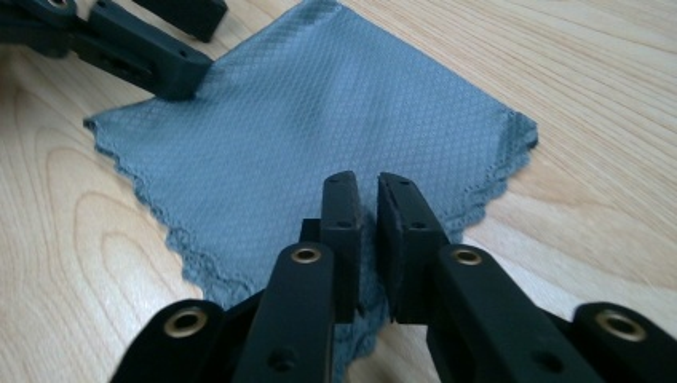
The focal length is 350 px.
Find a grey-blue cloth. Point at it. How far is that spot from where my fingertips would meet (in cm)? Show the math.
Where the fingertips would meet: pixel (365, 211), depth ≈ 11.2 cm
Grey-blue cloth: pixel (323, 101), depth ≈ 14.2 cm
Ahead = object depth - fingertip depth = 14.2 - 11.2 = 3.0 cm
Right of the fingertips ≈ -1.5 cm
Down from the fingertips ≈ -4.3 cm
Distance = √(ahead² + right² + down²) = √(3.0² + (-1.5)² + (-4.3)²) = 5.5 cm
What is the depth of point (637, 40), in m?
0.154
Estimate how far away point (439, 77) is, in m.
0.137
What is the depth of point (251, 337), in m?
0.050
